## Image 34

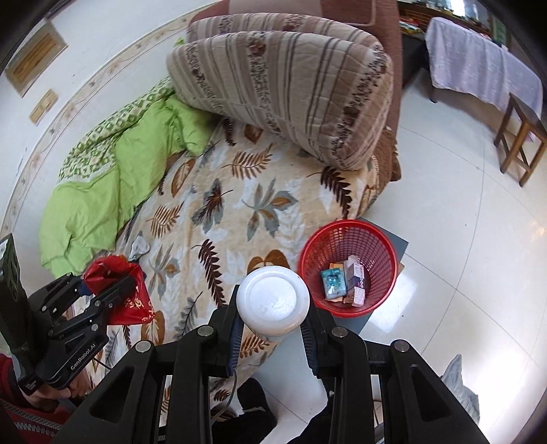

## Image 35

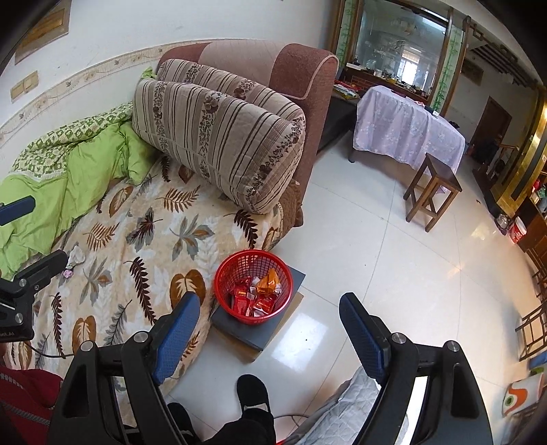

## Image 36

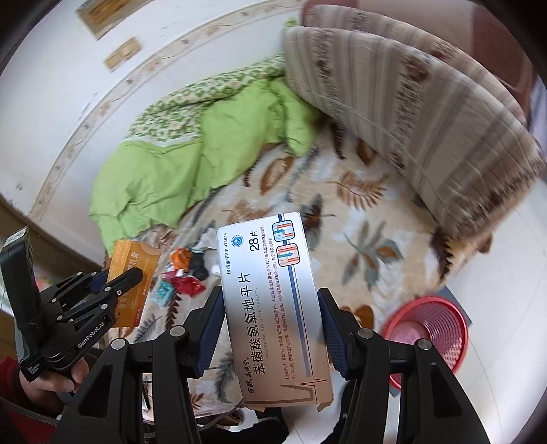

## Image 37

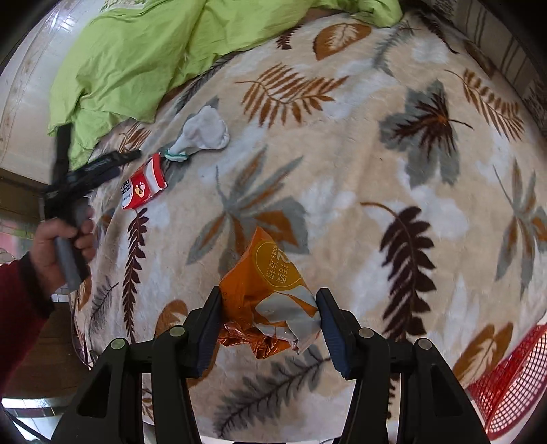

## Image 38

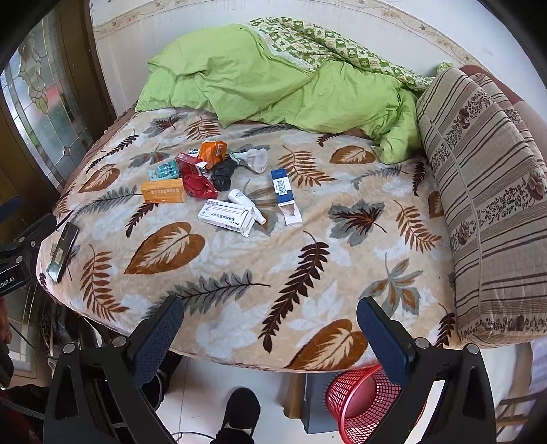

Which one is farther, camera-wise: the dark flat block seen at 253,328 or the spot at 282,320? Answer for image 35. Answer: the spot at 282,320
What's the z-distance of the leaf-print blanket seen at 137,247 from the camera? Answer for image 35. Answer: 23.0in
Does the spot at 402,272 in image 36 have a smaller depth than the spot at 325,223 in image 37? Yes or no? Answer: no
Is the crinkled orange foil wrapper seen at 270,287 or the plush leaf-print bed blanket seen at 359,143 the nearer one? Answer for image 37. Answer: the crinkled orange foil wrapper
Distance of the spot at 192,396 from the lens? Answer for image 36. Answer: 16.2in
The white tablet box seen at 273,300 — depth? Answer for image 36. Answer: 4.1in
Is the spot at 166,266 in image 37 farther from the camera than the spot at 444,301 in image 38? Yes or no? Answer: no
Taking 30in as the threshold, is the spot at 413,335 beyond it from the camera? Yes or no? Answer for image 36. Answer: no
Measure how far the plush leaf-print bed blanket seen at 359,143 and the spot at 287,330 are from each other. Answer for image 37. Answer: 7.7in
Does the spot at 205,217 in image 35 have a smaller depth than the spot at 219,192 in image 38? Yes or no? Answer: no
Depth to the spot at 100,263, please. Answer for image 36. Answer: 43.4in
